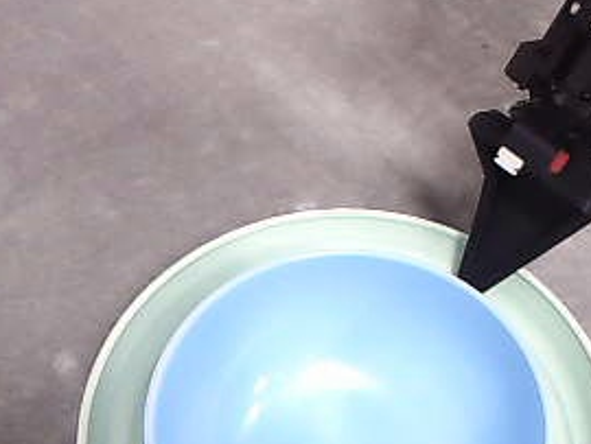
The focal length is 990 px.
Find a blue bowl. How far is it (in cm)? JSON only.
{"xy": [344, 431], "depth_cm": 38.7}
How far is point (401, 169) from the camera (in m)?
0.48
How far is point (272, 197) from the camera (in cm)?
45.5
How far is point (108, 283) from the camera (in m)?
0.41
